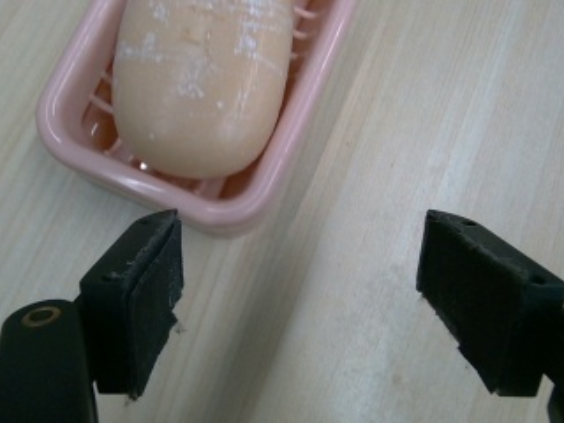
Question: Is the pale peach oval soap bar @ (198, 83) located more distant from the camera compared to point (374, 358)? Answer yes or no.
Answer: no

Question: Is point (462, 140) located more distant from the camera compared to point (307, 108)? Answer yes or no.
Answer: yes

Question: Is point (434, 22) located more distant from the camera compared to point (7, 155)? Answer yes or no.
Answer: yes

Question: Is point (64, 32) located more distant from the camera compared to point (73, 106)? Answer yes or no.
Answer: yes

